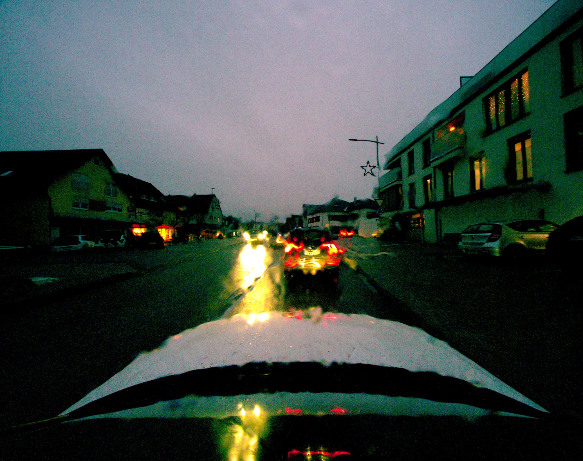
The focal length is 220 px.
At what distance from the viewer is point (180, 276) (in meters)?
7.19

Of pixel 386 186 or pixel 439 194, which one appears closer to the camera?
pixel 439 194

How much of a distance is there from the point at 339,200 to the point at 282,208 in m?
54.2

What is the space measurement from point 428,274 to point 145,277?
28.9 ft

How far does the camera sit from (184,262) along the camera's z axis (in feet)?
33.7

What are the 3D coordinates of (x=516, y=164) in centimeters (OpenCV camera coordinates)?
(1164, -334, 1151)

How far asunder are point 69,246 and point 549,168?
29.5m

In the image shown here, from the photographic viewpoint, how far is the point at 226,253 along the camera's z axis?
14.6 metres

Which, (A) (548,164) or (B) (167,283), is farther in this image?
(A) (548,164)

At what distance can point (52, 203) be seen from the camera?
23.2 metres

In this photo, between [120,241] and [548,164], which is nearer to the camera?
[548,164]

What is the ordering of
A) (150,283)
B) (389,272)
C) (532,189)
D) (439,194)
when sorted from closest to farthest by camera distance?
(150,283)
(389,272)
(532,189)
(439,194)

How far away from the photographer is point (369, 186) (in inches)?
668

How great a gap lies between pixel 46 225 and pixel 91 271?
80.8ft

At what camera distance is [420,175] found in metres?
19.7

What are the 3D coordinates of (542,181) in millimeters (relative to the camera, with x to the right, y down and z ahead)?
(11373, -2184, 10053)

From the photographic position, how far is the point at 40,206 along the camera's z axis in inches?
899

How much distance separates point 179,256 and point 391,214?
2146 centimetres

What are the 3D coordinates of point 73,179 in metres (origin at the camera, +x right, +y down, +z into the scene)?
(-25.89, -5.68, 25.46)

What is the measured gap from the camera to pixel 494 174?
40.8 feet

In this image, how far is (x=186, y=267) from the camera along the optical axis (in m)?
8.85

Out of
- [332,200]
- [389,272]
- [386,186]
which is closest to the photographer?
[389,272]

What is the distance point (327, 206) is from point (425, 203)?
154 ft
